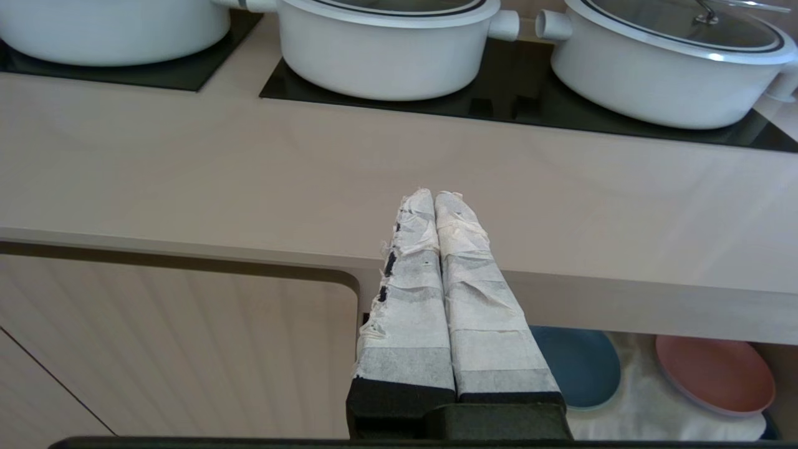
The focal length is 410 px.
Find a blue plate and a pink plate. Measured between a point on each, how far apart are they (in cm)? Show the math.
Blue plate: at (580, 365), depth: about 77.6 cm
Pink plate: at (714, 374), depth: about 77.8 cm
Offset across the image: about 25.7 cm
Depth offset = 77.8 - 77.6 = 0.2 cm
Distance = sqrt(offset across the image^2 + depth offset^2) = sqrt(25.7^2 + 0.2^2) = 25.7 cm
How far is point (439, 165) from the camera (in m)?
0.48
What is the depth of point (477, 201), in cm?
44.0
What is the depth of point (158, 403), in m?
0.57
